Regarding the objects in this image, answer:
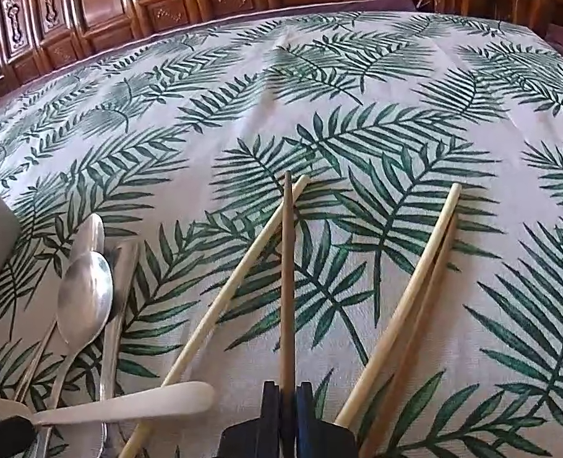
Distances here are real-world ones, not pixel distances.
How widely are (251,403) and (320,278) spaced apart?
2.56 inches

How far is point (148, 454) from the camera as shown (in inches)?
4.94

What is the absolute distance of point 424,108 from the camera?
26.6 cm

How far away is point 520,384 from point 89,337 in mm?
200

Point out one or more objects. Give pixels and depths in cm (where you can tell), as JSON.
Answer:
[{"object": "palm-leaf cloth", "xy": [413, 88], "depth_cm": 29.4}, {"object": "dark brown chopstick", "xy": [287, 280]}]

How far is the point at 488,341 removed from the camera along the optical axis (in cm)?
13.6

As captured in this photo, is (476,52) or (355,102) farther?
(476,52)

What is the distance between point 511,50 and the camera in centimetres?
35.9

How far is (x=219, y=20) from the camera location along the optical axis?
1.025 metres

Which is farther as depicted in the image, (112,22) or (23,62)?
(23,62)

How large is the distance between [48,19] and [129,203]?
4.812ft

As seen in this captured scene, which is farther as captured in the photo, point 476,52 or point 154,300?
point 476,52

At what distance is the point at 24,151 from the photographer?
0.379 m

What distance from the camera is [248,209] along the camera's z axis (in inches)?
8.45

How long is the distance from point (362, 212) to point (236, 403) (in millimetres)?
116

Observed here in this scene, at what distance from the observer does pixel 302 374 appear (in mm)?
141

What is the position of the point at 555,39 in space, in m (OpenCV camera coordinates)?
(0.594, -0.461, 0.614)

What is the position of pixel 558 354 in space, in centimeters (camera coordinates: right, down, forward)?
(11.8, 4.7, 12.4)
